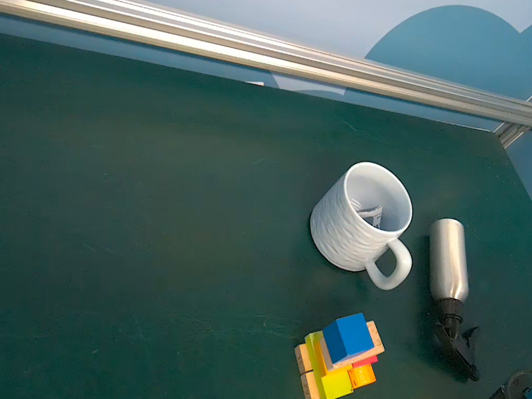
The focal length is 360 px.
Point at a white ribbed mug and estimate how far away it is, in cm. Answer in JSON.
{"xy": [351, 242], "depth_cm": 40.1}
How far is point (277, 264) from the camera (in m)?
0.405
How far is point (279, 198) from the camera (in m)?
0.449
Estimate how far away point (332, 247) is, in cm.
41.8
